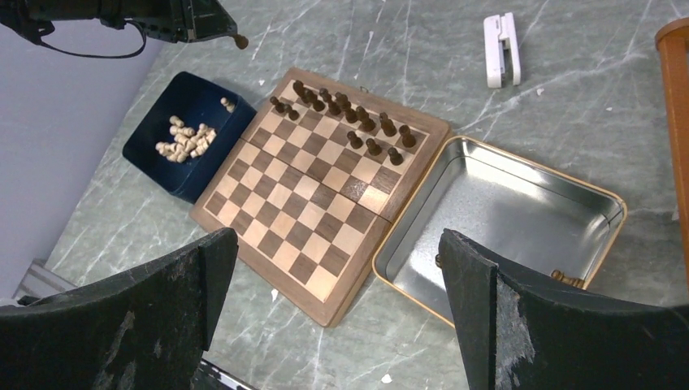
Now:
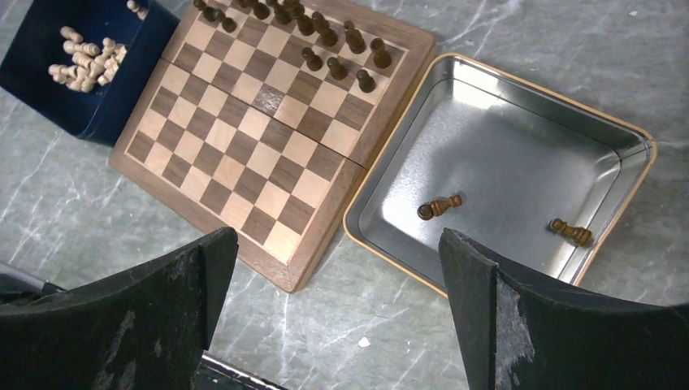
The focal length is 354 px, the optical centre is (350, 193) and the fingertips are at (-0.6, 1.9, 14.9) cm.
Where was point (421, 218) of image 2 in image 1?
[439, 267]
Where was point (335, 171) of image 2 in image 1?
[369, 226]
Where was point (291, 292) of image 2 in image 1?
[325, 328]
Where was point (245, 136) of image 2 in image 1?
[298, 196]
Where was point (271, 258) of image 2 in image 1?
[311, 296]
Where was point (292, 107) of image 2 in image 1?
[337, 175]
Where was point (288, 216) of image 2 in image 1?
[327, 261]
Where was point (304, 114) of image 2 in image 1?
[346, 180]
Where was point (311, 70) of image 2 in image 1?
[353, 148]
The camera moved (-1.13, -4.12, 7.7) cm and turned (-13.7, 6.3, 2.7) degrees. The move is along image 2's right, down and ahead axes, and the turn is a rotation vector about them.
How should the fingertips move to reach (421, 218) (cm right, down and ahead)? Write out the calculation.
Same point in image 1: (439, 267)
Lens distortion: small
Without the rotation = (439, 267) rotated by (13.7, -6.3, -2.7) degrees = (398, 177)
Disparity in y = 177 − 218 = -41 px
Pixels from centre = 177 − 193 = -16 px
Depth = (focal length × move down − pixels from centre × move ahead) ÷ disparity = (354 × (-4.12) − (-16) × 7.7) ÷ (-41) = (-1458.48 − (-123.2)) ÷ (-41) = -1335.28 ÷ (-41) = 32.6 cm
Right of the camera = (x − centre x) × depth ÷ focal length = (421 − 350) × 32.6 ÷ 354 = 6.5 cm
Down from the camera = (y − centre y) × depth ÷ focal length = (218 − 193) × 32.6 ÷ 354 = 2.3 cm
From the fingertips = (right, down, depth) − fingertips = (6.5, 2.3, 32.6) − (-0.6, 1.9, 14.9) = (7.1, 0.4, 17.7) cm
Would closing now pinch that exact spot? no
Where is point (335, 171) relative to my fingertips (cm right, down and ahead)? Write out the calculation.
Same point in image 1: (369, 226)
Lens distortion: small
Without the rotation = (369, 226) rotated by (13.7, -6.3, -2.7) degrees = (329, 141)
Disparity in y = 141 − 171 = -30 px
Pixels from centre = 141 − 193 = -52 px
Depth = (focal length × move down − pixels from centre × move ahead) ÷ disparity = (354 × (-4.12) − (-52) × 7.7) ÷ (-30) = (-1458.48 − (-400.4)) ÷ (-30) = -1058.08 ÷ (-30) = 35.3 cm
Right of the camera = (x − centre x) × depth ÷ focal length = (335 − 350) × 35.3 ÷ 354 = -1.5 cm
Down from the camera = (y − centre y) × depth ÷ focal length = (171 − 193) × 35.3 ÷ 354 = -2.2 cm
From the fingertips = (right, down, depth) − fingertips = (-1.5, -2.2, 35.3) − (-0.6, 1.9, 14.9) = (-0.9, -4.1, 20.4) cm
Would closing now pinch that exact spot? no
